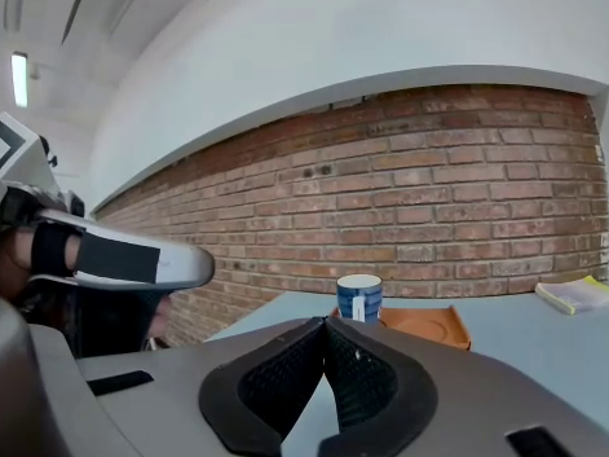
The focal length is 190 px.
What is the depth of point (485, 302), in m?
0.44
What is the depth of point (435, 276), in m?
0.54
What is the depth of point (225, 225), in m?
0.85
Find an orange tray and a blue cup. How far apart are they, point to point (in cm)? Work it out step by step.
Orange tray: at (440, 325), depth ≈ 28.6 cm
Blue cup: at (360, 290), depth ≈ 27.9 cm
Offset across the image ≈ 16.7 cm
Depth offset = 28.6 - 27.9 = 0.7 cm
Straight-line distance = √(offset across the image² + depth offset²) = √(16.7² + 0.7²) = 16.7 cm
